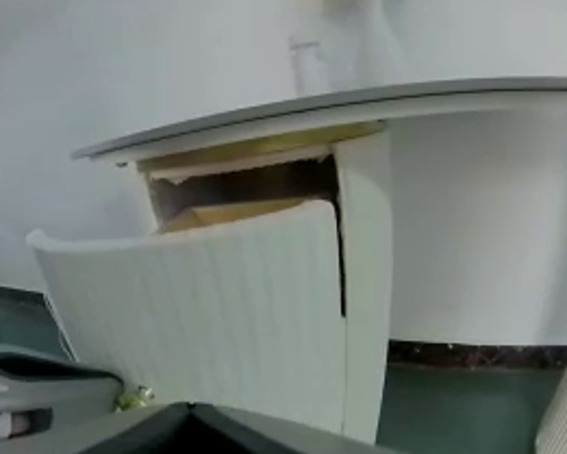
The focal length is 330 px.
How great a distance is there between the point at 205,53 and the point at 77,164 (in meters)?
0.67

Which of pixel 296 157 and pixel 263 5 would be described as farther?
pixel 263 5

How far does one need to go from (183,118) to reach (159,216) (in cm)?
57.7

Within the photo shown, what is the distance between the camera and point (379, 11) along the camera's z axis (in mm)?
621

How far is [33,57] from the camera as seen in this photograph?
0.98 m

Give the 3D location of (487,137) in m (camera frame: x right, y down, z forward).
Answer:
(0.502, -0.214, 0.775)

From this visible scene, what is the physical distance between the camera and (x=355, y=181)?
1.338 feet

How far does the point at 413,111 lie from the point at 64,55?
3.994 ft

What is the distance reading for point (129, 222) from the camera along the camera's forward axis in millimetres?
1110

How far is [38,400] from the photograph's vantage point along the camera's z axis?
12.5cm

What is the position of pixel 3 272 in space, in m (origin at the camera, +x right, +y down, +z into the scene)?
(-1.705, 0.271, 1.537)

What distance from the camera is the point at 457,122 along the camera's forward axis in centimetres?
78.3

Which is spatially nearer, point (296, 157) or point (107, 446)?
point (107, 446)

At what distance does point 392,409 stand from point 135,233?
1.02 m

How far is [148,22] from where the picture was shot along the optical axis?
2.768 ft

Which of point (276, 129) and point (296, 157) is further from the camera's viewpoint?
point (296, 157)

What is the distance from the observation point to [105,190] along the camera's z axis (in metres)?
1.09

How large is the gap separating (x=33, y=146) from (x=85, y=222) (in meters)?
0.42

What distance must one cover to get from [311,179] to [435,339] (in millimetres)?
810

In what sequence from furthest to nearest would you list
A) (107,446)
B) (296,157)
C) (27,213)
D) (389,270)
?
(27,213) > (389,270) > (296,157) > (107,446)

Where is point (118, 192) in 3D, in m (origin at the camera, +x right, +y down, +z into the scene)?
(-0.586, -0.133, 1.078)

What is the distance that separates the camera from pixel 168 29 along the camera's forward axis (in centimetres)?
84.1

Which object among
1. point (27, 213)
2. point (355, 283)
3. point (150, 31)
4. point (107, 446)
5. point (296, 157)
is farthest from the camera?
point (27, 213)
